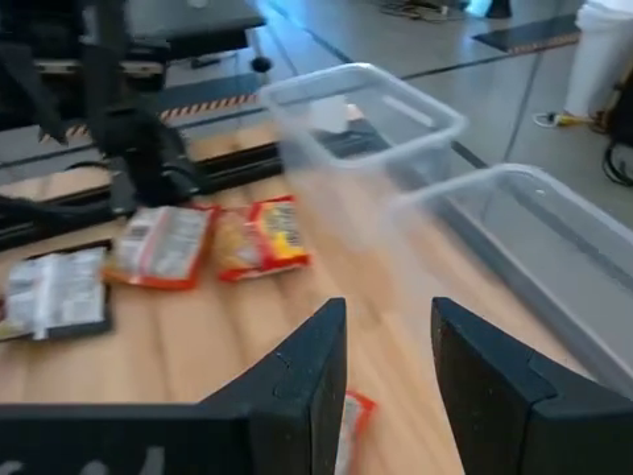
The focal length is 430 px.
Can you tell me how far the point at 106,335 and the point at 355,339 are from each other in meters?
0.284

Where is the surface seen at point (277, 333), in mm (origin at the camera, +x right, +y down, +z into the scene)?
(-42, 107, 485)

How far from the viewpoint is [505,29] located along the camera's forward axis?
12.118ft

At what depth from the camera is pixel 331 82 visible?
0.652 metres

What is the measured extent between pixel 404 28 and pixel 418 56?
28.63 inches

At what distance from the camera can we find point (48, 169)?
79.7 centimetres

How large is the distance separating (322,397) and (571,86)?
2878mm

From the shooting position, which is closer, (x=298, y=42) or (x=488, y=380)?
(x=488, y=380)

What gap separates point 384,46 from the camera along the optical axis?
3470mm

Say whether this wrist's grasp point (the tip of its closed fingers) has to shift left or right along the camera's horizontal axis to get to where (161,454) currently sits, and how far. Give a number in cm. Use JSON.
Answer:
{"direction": "left", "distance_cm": 3.3}

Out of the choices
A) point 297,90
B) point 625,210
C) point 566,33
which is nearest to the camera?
point 297,90

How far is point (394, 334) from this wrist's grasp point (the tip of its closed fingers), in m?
0.376

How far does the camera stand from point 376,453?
1.232 feet

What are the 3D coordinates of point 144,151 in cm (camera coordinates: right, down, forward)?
(-23.9, -12.1, 62.0)

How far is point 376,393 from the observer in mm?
418

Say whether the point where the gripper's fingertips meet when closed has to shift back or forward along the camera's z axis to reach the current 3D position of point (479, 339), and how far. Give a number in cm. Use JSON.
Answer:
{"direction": "back", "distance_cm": 3.0}

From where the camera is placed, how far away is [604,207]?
179.1 cm

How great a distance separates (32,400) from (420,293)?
42.5 cm

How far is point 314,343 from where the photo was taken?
0.078 metres

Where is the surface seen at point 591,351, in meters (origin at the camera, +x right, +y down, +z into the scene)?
(0.274, 0.114, 0.400)

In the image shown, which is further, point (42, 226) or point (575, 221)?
point (42, 226)

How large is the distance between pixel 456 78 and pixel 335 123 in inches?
105.16

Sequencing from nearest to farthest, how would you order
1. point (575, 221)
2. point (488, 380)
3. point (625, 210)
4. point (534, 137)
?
point (488, 380), point (575, 221), point (625, 210), point (534, 137)

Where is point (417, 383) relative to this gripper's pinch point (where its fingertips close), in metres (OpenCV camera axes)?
(0.082, 0.128, 0.314)

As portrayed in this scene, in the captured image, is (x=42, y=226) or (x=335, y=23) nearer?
(x=42, y=226)

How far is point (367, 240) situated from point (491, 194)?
0.173 meters

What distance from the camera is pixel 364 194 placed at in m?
0.489
